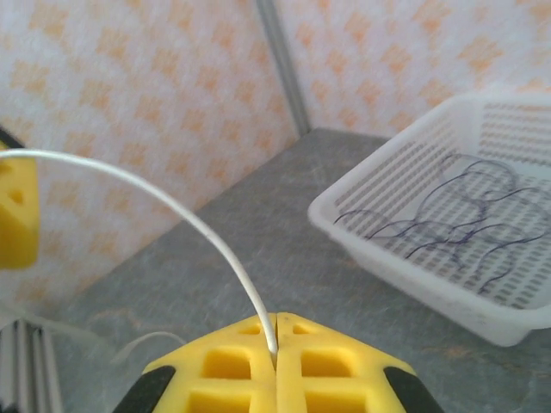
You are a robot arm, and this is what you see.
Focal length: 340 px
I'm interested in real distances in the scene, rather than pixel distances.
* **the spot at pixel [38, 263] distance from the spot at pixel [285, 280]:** 46.8 centimeters
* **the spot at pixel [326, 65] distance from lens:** 71.9 centimeters
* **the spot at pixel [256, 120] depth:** 80.4 centimeters
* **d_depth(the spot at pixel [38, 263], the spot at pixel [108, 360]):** 14.8 centimeters
